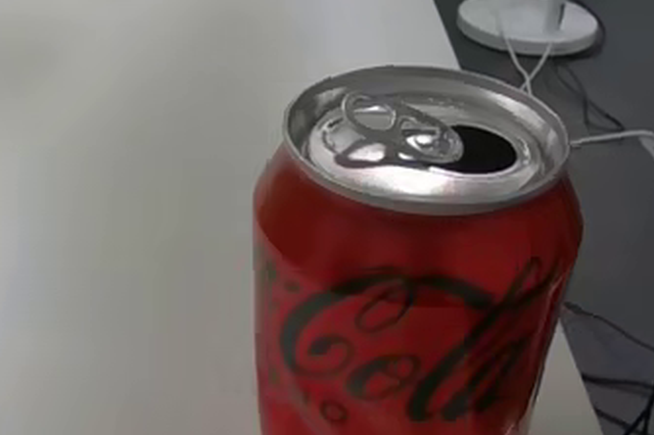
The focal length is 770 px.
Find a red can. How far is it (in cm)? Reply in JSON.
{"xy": [418, 336], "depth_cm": 13.7}
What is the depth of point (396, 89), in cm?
16.1
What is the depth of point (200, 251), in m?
0.323
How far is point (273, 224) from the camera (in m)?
0.143
